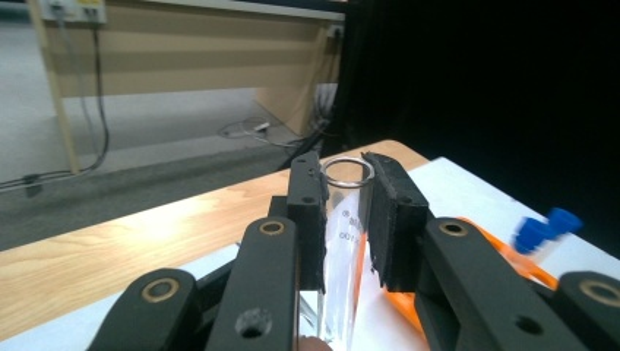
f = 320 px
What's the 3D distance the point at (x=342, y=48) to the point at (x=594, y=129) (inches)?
35.3 in
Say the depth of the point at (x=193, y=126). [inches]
70.8 in
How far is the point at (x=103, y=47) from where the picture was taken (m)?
1.123 m
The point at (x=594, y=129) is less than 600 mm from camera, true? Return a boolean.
false
